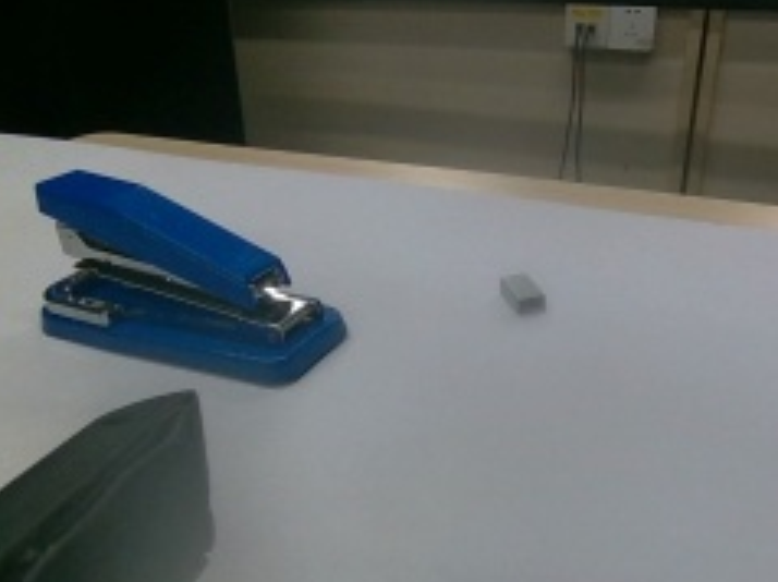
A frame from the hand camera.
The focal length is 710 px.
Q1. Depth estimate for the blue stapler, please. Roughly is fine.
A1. That's 286 millimeters.

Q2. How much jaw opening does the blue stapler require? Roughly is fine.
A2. Around 59 millimeters across.

